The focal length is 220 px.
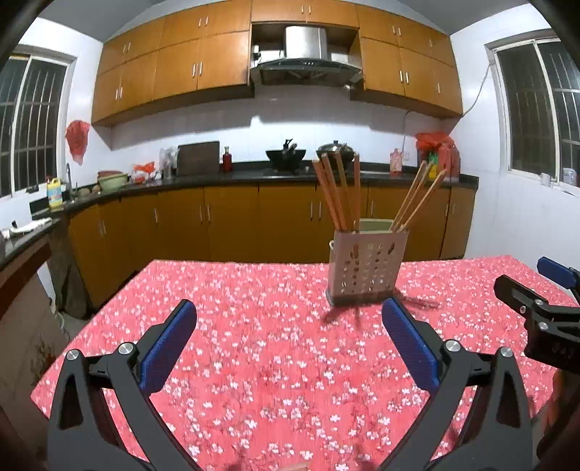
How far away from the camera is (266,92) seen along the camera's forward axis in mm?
1712

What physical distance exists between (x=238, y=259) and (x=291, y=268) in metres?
1.138

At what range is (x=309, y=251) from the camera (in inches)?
62.92

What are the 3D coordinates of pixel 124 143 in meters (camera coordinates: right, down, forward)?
(-1.748, -0.969, 1.739)

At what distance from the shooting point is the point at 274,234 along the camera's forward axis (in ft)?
5.046

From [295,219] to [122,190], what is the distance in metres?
1.361

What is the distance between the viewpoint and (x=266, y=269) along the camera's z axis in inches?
20.32

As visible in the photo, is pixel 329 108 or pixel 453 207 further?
pixel 329 108

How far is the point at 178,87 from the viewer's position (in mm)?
1318

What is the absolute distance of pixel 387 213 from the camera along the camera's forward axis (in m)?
1.534

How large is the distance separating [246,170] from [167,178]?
72.9cm

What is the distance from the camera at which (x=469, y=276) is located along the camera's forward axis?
0.442 metres

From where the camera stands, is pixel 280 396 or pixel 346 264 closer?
pixel 280 396

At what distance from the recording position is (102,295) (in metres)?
1.117

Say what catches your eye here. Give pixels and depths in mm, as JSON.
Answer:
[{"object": "beige perforated utensil holder", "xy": [366, 266], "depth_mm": 359}, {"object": "red floral tablecloth", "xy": [275, 347], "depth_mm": 290}, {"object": "range hood", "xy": [304, 54], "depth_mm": 1353}]

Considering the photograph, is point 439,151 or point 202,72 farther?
point 439,151

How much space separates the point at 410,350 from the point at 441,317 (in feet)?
1.136

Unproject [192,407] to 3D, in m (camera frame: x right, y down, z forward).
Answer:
(-0.111, 0.197, 0.181)
